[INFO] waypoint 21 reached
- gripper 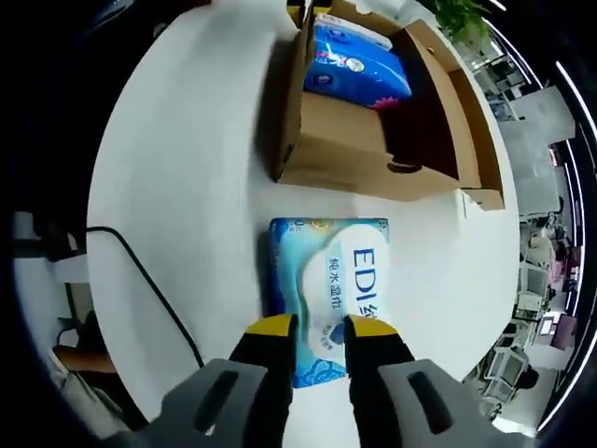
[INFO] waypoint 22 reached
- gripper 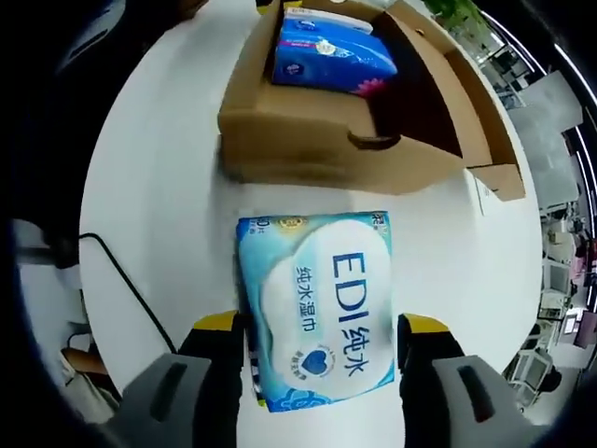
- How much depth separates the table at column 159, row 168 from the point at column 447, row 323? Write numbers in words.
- Four centimetres.
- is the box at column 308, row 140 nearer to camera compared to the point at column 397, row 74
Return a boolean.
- True
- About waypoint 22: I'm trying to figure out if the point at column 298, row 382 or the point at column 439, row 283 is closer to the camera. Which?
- The point at column 298, row 382.
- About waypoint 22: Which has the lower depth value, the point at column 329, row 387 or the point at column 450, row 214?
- The point at column 329, row 387.
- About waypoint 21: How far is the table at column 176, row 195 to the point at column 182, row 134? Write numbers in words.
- Seven centimetres.
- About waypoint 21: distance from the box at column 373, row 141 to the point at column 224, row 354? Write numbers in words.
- Thirty centimetres.
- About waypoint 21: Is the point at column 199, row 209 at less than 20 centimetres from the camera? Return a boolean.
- True
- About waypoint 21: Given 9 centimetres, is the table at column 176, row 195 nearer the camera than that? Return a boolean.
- False
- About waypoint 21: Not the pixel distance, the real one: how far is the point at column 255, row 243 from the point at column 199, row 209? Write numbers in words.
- Six centimetres.
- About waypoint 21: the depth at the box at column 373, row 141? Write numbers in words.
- Twenty-two centimetres.
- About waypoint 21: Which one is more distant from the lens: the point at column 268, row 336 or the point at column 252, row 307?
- The point at column 252, row 307.
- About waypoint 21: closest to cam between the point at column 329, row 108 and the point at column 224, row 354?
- The point at column 224, row 354.
